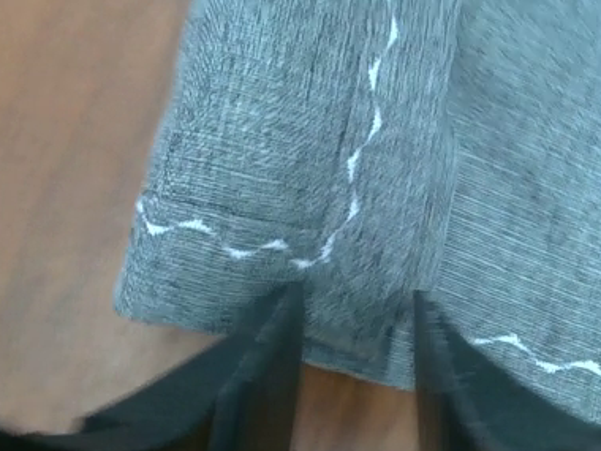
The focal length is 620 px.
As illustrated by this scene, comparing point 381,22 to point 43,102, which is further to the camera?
point 43,102

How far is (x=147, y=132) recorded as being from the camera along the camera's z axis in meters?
0.172

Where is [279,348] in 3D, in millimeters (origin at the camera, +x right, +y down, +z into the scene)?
(-3, 21, 108)

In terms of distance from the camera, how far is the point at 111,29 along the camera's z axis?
17.1 cm

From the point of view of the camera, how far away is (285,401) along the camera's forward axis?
113 millimetres

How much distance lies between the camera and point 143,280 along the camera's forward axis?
14.6 cm

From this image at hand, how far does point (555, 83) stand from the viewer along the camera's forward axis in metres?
0.162

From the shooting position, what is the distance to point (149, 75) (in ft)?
0.561

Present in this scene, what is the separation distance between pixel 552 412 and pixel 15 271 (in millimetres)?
148

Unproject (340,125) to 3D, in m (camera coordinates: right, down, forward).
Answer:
(0.010, -0.023, 0.145)

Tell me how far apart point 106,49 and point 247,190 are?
0.062 m

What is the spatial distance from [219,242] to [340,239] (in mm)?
28

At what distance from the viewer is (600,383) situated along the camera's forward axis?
16.5 cm

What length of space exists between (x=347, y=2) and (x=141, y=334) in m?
0.104

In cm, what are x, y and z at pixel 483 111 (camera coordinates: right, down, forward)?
(5.1, -3.2, 16.5)

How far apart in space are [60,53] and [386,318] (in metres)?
0.111

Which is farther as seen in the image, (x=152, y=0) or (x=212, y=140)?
(x=152, y=0)

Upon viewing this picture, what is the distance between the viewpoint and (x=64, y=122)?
0.173m

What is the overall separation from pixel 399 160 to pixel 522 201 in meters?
0.041

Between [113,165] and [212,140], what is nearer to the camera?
[212,140]

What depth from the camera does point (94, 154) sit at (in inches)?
6.82
